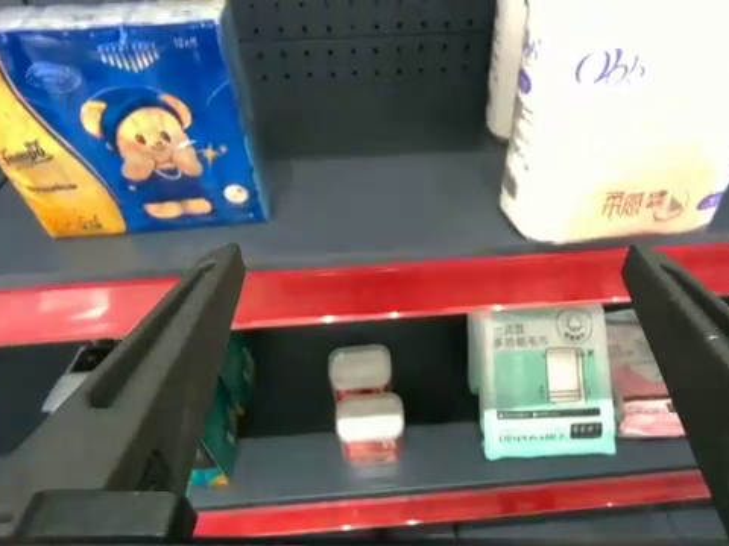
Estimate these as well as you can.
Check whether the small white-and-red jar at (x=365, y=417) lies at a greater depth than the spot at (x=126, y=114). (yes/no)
yes
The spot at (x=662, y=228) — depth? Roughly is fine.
33 centimeters
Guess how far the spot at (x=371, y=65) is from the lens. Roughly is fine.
55 centimeters
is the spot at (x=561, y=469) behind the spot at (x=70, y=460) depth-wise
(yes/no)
yes
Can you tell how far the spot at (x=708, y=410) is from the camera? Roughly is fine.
9 centimeters
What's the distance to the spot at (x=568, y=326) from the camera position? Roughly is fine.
65 centimeters
